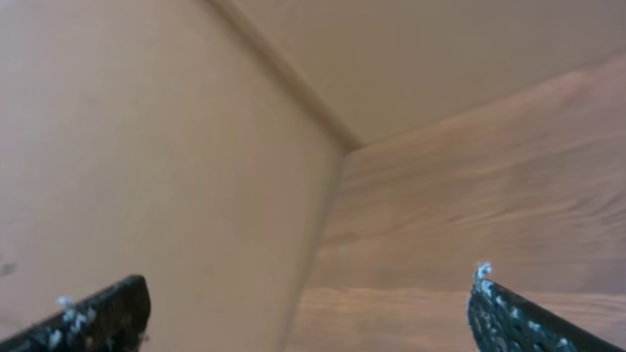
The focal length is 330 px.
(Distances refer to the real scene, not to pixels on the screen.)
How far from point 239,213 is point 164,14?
1.353ft

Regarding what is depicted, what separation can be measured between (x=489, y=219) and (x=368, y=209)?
25.4 cm

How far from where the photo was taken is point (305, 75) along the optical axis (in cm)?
74.3

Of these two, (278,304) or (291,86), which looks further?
(291,86)

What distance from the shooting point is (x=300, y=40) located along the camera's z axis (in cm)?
67.8

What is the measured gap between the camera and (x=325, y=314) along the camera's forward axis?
0.593 m

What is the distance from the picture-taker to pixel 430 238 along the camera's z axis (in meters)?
0.529

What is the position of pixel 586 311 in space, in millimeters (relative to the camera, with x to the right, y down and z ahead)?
(283, 140, 336)

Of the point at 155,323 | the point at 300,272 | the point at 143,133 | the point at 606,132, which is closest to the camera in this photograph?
the point at 606,132

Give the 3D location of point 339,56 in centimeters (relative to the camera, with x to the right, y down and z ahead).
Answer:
(5.5, -24.5, 67.5)

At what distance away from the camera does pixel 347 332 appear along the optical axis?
0.534m

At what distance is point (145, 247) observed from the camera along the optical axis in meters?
0.517

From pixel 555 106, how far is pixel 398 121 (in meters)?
0.304

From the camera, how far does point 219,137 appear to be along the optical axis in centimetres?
65.3

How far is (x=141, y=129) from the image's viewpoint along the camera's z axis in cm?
55.4

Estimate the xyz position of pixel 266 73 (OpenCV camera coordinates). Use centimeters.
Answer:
(-11.0, -24.2, 77.3)

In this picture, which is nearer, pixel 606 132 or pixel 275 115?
pixel 606 132

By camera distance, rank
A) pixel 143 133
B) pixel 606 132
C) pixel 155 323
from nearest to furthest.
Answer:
pixel 606 132 → pixel 155 323 → pixel 143 133

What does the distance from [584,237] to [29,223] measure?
2.276 feet

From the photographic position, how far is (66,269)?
17.46 inches

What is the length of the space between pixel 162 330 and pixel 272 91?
53.4 cm

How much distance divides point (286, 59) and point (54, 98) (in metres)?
0.432
